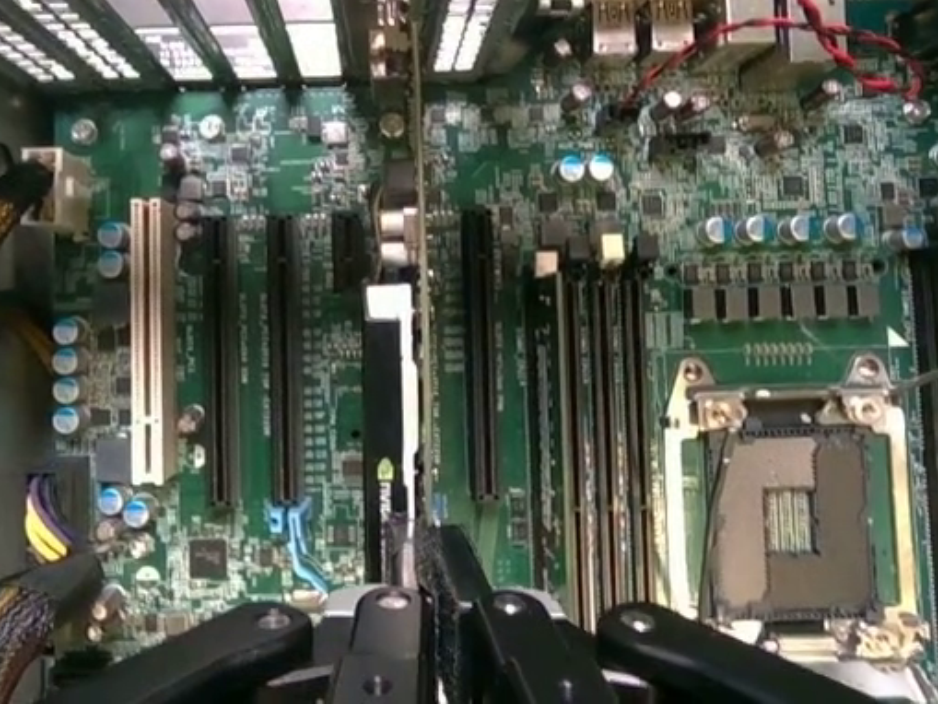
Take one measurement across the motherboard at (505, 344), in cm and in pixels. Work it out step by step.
True size ≈ 27.4 cm
Endpoints: (58, 320), (924, 367)
Size in the image = sqrt((924 - 58)^2 + (367 - 320)^2) = 867 px
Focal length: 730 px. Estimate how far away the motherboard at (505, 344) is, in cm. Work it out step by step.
Depth = focal length * true size / size in the image = 730 * 27.4 / 867 = 23.1 cm
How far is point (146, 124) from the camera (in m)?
0.236
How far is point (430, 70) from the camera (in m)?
0.224
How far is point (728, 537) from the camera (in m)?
0.224
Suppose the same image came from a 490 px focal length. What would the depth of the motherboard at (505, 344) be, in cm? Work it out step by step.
Depth = focal length * true size / size in the image = 490 * 27.4 / 867 = 15.5 cm
